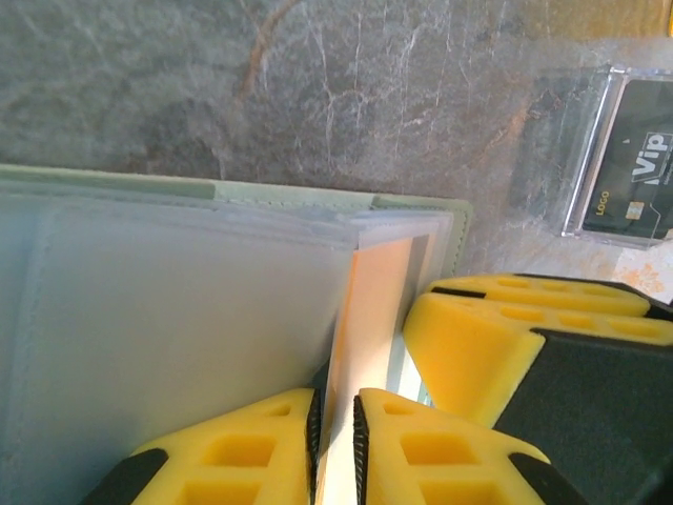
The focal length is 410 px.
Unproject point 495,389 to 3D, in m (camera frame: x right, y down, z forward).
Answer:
(0.037, 0.031, 0.092)

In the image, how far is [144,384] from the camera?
2.49 inches

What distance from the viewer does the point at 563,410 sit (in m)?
0.088

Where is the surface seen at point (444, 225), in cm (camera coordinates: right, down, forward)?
(3.6, -0.9, 13.2)

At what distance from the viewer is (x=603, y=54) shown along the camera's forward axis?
0.715ft

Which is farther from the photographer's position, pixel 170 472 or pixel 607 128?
pixel 607 128

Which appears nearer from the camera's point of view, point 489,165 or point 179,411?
point 179,411

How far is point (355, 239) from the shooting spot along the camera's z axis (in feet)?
0.306

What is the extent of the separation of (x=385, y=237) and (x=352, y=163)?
0.020m

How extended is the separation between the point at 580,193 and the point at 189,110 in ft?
0.883

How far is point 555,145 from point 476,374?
0.156m

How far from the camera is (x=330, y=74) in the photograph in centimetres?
8.2

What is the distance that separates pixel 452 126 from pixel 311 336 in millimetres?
77

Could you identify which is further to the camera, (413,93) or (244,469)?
(413,93)

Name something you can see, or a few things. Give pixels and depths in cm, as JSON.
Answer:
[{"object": "narrow orange strip", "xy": [363, 305], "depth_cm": 10.1}, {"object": "black card", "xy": [636, 158], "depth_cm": 24.9}]

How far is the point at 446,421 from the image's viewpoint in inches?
2.86

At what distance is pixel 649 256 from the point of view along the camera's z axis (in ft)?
1.992

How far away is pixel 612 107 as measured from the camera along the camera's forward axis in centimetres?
24.4
